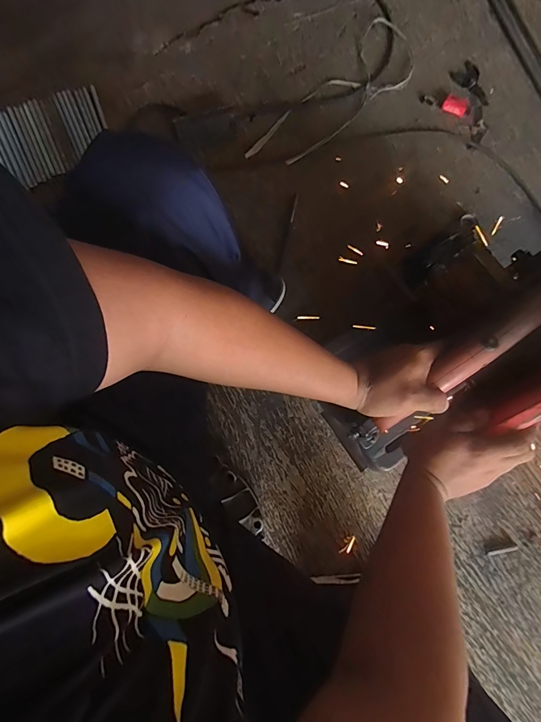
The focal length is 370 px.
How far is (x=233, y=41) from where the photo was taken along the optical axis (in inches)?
35.08

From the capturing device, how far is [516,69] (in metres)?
0.883

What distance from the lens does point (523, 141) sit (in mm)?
853

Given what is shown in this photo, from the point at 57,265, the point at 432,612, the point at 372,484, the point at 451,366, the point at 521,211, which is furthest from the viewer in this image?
the point at 521,211

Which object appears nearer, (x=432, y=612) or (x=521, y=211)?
(x=432, y=612)

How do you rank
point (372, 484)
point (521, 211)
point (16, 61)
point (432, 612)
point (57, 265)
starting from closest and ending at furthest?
point (57, 265) → point (432, 612) → point (372, 484) → point (521, 211) → point (16, 61)

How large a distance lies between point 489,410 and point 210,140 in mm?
750

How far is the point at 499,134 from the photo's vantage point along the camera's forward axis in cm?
85.4

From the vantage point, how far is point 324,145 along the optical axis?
0.835m

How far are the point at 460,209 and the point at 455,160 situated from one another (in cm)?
10.8

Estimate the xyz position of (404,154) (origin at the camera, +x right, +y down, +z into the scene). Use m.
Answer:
(0.302, -0.466, 0.835)

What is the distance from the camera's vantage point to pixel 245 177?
79.9cm

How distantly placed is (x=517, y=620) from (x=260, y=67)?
49.78 inches

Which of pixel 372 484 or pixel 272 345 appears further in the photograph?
pixel 372 484

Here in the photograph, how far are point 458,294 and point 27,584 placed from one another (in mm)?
528

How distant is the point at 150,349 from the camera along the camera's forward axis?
249mm

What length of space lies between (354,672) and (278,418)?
1.636 ft

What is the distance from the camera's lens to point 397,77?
87.0 cm

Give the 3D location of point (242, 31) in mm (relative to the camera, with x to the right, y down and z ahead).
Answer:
(-69, -795, 891)

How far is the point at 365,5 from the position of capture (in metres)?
0.901

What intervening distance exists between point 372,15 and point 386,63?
5.45 inches

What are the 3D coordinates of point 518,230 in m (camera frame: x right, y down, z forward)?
(0.553, -0.290, 0.822)

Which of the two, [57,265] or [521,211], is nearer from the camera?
[57,265]
